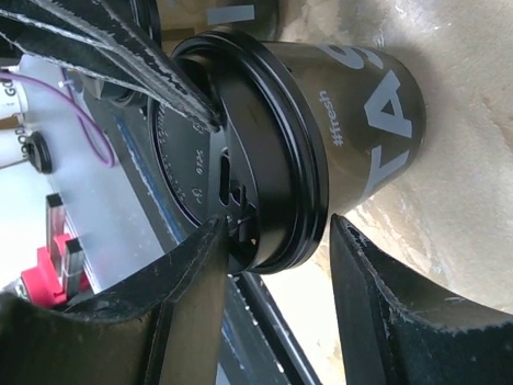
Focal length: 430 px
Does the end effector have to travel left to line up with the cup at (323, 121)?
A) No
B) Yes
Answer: A
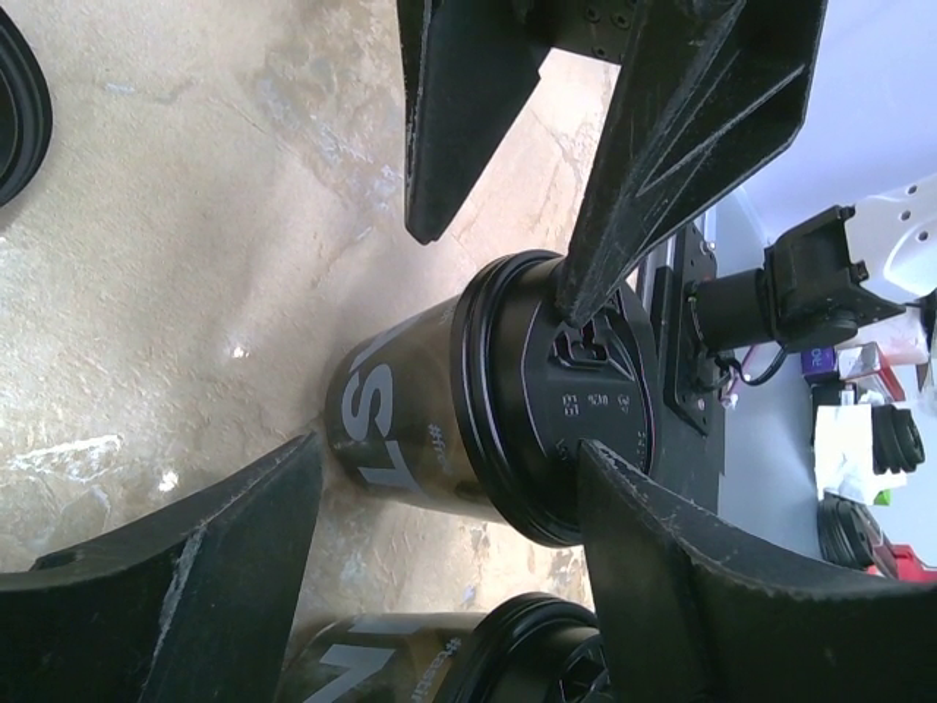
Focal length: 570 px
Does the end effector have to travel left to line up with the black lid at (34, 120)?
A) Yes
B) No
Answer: A
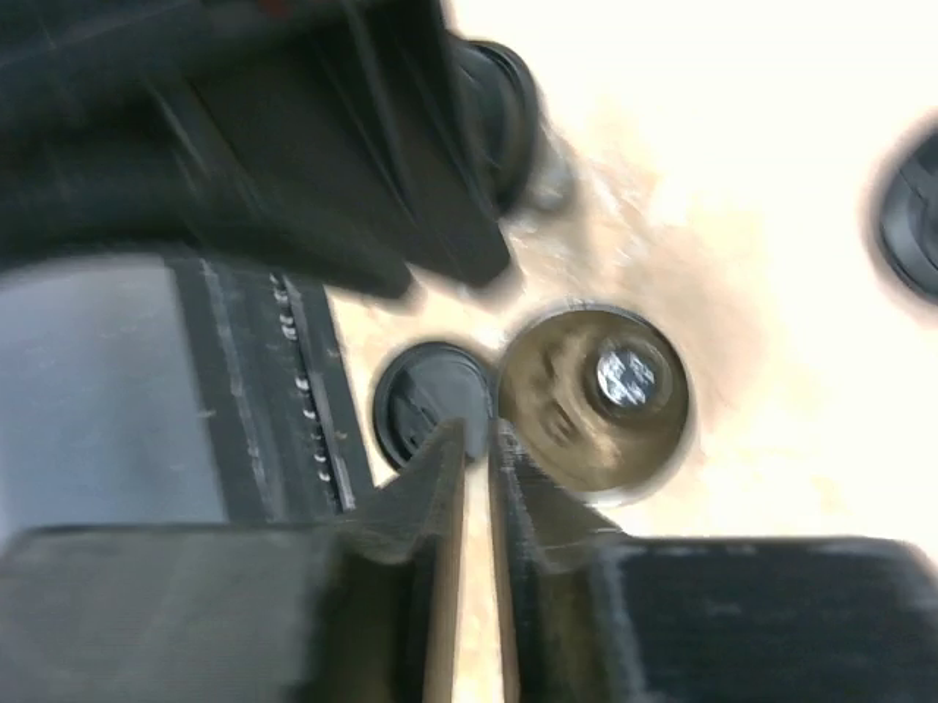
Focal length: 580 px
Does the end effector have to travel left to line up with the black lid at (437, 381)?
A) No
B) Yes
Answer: B
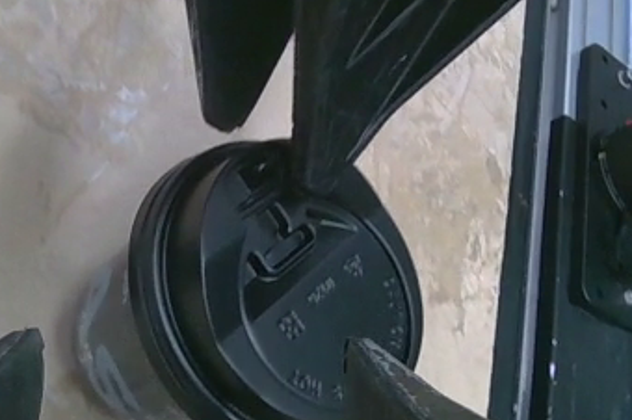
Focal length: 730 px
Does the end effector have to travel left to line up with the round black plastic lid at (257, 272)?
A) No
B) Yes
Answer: A
